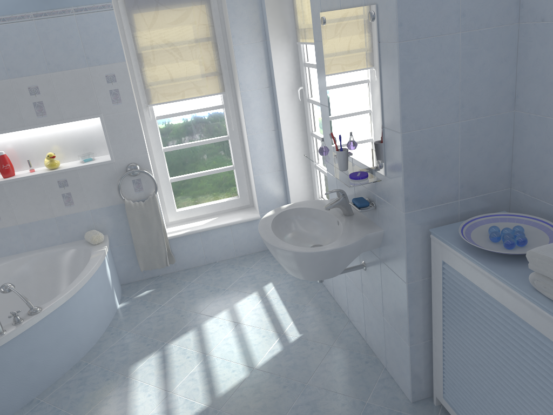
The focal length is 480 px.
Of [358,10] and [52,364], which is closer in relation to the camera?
[358,10]

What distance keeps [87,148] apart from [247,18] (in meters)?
1.53

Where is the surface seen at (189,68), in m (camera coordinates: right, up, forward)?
(-0.66, 1.04, 3.60)

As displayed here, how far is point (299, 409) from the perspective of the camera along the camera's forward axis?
2377mm

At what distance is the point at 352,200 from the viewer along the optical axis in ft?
7.44

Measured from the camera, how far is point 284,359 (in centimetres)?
274

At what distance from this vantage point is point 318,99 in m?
3.31

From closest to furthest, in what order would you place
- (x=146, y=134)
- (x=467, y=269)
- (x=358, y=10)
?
(x=467, y=269), (x=358, y=10), (x=146, y=134)

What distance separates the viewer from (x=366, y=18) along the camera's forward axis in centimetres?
190

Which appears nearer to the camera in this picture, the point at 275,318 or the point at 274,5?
the point at 275,318

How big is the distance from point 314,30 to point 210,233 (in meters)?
1.94

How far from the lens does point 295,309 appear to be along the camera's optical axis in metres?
3.19

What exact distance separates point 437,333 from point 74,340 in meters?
2.14

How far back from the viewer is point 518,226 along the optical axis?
1.78 metres

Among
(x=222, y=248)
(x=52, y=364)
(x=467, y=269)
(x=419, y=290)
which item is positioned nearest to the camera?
(x=467, y=269)

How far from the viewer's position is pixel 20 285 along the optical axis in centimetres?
345

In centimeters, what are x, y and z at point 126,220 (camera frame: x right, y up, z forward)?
(-115, -10, 368)

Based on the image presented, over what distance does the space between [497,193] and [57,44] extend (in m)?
2.84

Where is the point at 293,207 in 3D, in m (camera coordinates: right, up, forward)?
(0.09, 0.00, 2.62)

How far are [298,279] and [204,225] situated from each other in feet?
2.97

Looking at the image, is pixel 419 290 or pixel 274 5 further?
pixel 274 5

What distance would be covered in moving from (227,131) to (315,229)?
1613 mm

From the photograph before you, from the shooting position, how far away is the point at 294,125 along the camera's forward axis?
3677 millimetres
